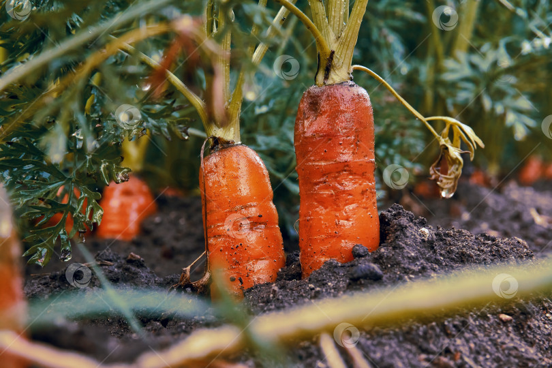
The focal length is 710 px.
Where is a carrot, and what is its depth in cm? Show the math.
Pixel: (229, 165)
Opposite edges: (210, 1), (241, 296)
Apparent span = √((241 − 210)² + (296 − 1)²) = 297 px
Actual span ≈ 13.6 cm
Depth = focal length × actual span / apparent span = 710 × 13.6 / 297 = 32.5 cm
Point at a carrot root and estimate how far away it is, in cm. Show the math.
Pixel: (335, 174)
Opposite edges: (335, 259), (336, 84)
Apparent span = √((336 − 335)² + (259 − 84)²) = 175 px
Actual span ≈ 7.8 cm
Depth = focal length × actual span / apparent span = 710 × 7.8 / 175 = 31.6 cm
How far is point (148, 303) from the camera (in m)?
0.314
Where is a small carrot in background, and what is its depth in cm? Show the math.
Pixel: (127, 198)
Opposite edges: (118, 238), (142, 138)
Apparent span = √((142 − 118)² + (238 − 138)²) = 103 px
Actual span ≈ 7.7 cm
Depth = focal length × actual span / apparent span = 710 × 7.7 / 103 = 53.1 cm
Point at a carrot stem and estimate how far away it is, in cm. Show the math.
Pixel: (174, 83)
Opposite edges: (123, 43), (208, 120)
Apparent span = √((208 − 123)² + (120 − 43)²) = 115 px
Actual span ≈ 5.1 cm
Depth = focal length × actual span / apparent span = 710 × 5.1 / 115 = 31.5 cm
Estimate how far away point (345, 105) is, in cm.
31.1
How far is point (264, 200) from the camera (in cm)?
33.0
